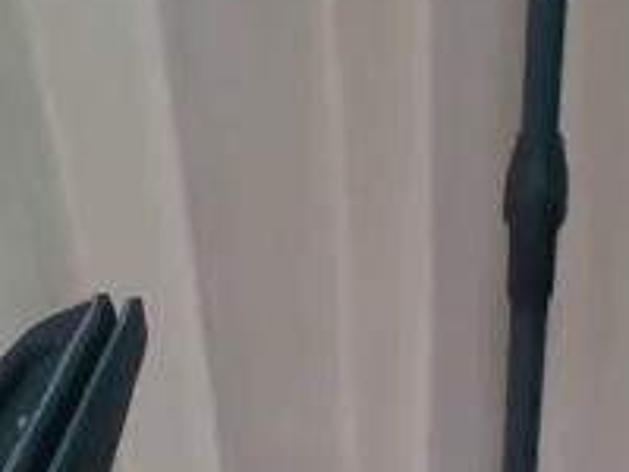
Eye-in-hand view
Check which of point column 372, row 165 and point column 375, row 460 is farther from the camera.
Point column 375, row 460
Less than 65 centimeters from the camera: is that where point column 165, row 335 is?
No
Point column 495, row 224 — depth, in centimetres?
Around 74.4 centimeters
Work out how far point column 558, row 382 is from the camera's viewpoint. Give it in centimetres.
Around 80.2 centimeters
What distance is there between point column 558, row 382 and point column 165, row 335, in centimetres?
Around 31.5 centimeters
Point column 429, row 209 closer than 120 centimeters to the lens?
Yes
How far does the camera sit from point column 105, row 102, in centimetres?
Around 74.7 centimeters
